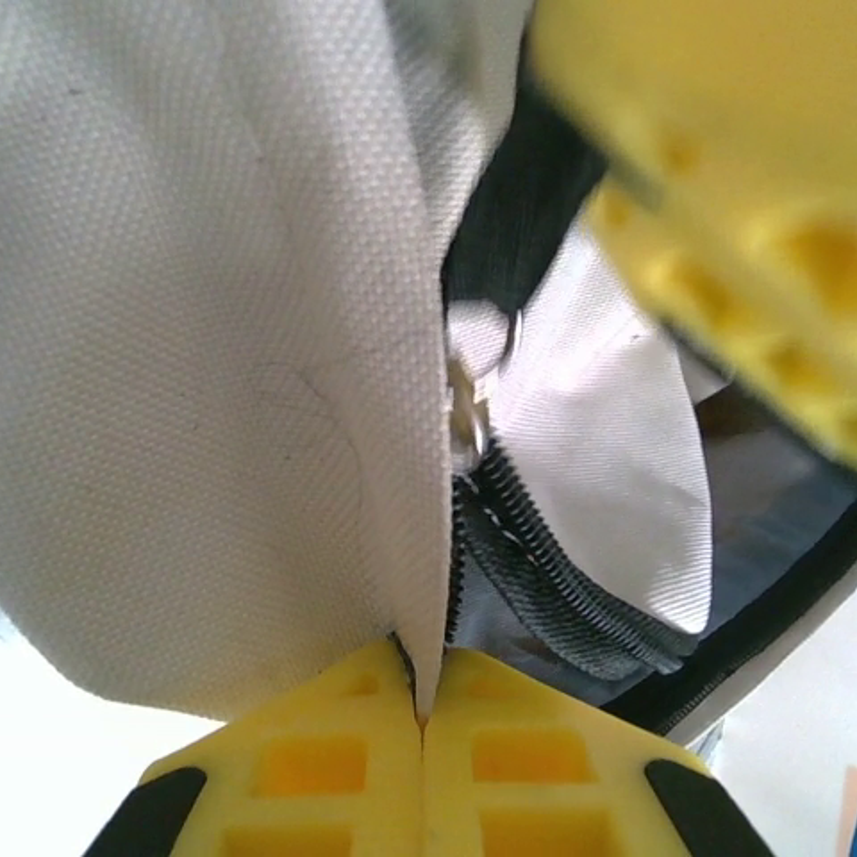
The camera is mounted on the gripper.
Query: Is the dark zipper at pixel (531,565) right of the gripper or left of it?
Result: Should be right.
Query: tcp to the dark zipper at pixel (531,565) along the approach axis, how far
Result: 1.2 inches or so.
